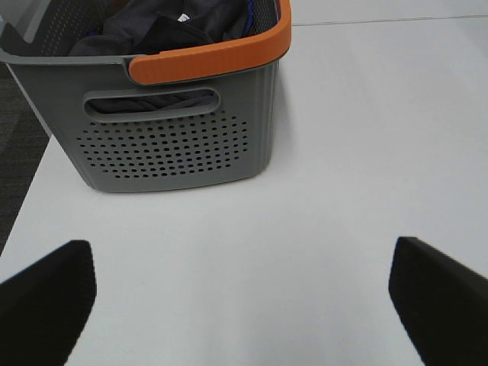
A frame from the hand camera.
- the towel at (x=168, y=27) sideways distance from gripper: Left 9.1 centimeters.
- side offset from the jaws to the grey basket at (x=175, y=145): Left 6.4 centimeters.
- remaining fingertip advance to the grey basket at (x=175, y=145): 26.5 centimeters.
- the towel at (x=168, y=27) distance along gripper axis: 42.8 centimeters.
